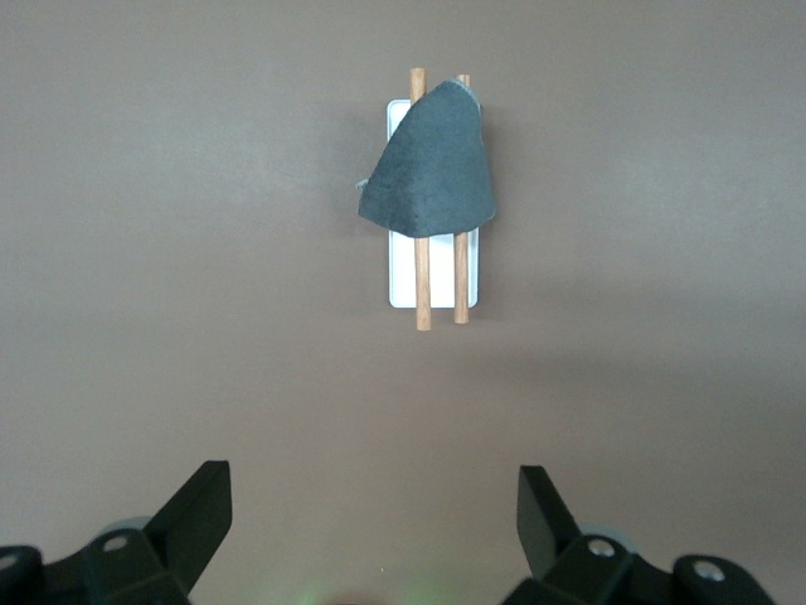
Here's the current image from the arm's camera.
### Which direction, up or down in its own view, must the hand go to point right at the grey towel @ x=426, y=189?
Up

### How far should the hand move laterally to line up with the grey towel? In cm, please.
Right: 2.7 cm

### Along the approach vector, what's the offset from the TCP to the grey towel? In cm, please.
29.5 cm

